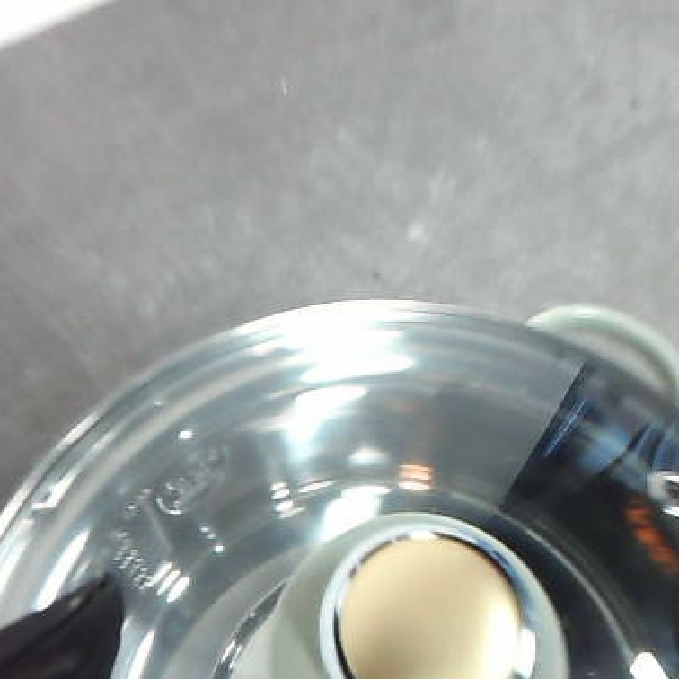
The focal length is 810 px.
Horizontally, the lid located at (261, 467) is offset from the gripper to the left.
Along where the gripper points, the separation between its tips and the lid located at (261, 467) is 14.6 cm.
